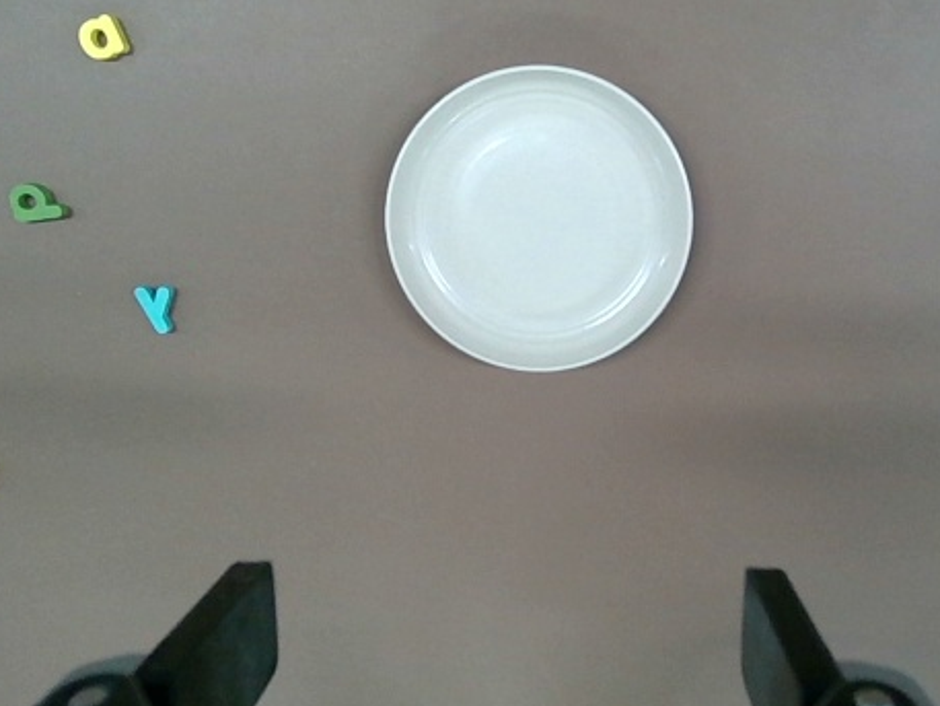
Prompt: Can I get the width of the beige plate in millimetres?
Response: 199

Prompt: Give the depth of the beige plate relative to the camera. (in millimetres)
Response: 532

